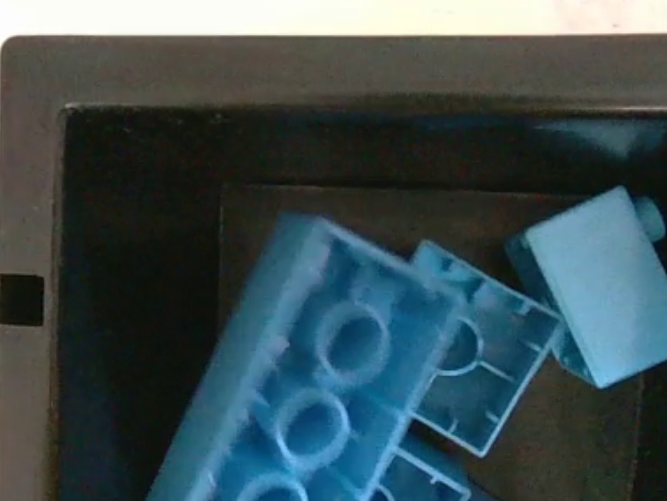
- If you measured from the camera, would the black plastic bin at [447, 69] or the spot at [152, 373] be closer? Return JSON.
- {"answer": "black plastic bin at [447, 69]"}
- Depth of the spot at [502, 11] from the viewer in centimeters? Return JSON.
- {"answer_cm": 16.2}
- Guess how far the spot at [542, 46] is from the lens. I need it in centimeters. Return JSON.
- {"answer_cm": 8.5}
